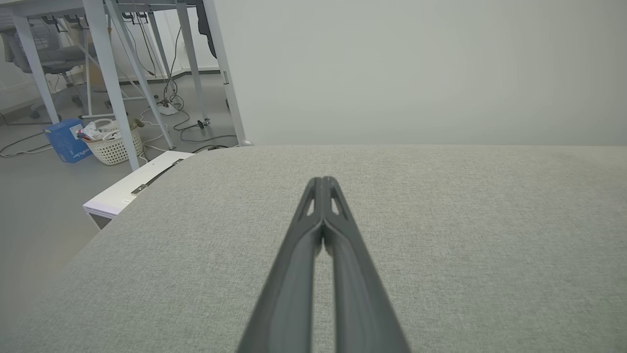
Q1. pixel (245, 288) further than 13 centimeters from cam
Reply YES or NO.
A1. YES.

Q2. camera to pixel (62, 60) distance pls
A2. 177.3 centimeters.

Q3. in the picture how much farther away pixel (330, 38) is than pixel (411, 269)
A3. 33.5 centimeters.

